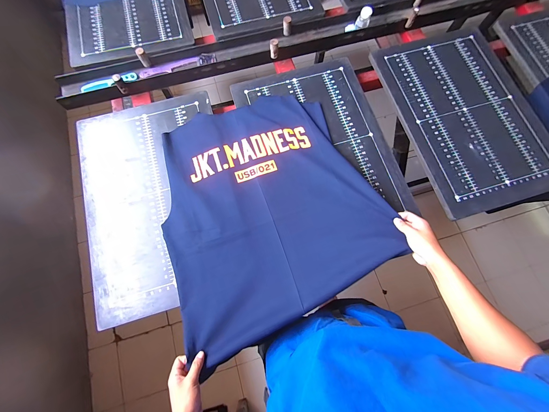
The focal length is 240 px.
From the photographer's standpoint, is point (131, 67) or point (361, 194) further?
point (131, 67)

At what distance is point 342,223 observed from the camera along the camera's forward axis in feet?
2.050

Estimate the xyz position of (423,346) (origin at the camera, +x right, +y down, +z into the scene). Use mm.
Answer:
(243, 229, 393)

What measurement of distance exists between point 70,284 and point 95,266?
1.232 meters

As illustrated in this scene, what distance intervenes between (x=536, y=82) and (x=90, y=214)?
1485 mm

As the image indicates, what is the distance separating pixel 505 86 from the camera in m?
0.796

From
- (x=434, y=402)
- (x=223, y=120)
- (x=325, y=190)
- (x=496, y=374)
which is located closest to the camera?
(x=434, y=402)

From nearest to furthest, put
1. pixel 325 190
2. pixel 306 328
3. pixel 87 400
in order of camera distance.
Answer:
pixel 306 328
pixel 325 190
pixel 87 400

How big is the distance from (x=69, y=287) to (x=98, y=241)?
1239 mm

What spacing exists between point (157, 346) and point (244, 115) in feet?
5.079

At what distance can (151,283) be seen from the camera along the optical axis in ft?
2.012

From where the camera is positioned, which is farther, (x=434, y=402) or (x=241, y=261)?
(x=241, y=261)

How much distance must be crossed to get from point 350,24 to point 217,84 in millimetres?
1359

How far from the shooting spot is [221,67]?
773 millimetres

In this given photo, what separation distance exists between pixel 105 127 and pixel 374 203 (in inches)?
32.06

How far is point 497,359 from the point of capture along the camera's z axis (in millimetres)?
394

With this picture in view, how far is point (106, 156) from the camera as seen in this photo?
2.344 feet

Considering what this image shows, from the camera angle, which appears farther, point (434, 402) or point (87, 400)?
point (87, 400)

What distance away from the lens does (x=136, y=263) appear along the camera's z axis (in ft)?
2.047

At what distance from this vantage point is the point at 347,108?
75.7cm

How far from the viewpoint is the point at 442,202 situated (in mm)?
691

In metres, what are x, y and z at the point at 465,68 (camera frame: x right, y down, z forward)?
(0.649, -0.467, 0.816)

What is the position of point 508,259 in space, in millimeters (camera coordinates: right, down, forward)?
(1564, 356, 1605)
